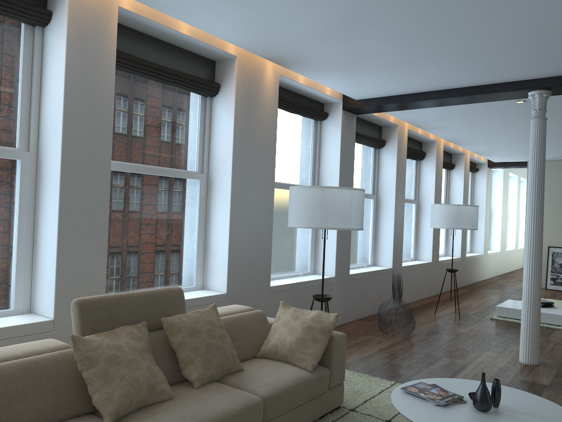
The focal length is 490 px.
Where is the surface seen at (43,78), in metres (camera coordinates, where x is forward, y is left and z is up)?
(3.56, 1.73, 0.97)

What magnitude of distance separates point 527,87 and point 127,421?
491 centimetres

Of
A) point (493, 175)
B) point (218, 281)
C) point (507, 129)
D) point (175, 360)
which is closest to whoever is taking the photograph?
point (175, 360)

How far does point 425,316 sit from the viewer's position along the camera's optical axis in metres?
7.48

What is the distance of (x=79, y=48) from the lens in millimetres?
3467

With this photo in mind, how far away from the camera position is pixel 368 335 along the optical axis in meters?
6.10

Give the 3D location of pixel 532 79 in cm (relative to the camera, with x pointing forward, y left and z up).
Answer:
(510, -264, 138)

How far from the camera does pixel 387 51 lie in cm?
444

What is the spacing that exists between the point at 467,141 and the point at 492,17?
5.94m

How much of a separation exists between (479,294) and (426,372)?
19.2 ft

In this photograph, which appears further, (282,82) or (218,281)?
(282,82)

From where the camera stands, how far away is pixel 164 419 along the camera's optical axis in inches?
98.8

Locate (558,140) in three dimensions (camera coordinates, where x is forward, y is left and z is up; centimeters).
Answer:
(874, -499, 126)

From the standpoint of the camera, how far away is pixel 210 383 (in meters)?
3.06

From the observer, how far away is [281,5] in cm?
356

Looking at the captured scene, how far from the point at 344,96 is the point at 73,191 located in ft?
13.2

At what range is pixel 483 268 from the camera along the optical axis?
40.7ft

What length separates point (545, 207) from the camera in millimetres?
11383

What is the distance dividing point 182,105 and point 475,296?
7.36 metres

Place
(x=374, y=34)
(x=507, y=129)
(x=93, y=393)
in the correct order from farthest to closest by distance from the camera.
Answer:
(x=507, y=129)
(x=374, y=34)
(x=93, y=393)

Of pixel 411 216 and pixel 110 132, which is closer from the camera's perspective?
pixel 110 132

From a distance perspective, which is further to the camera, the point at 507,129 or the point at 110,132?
the point at 507,129

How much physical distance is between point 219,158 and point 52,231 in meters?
1.89
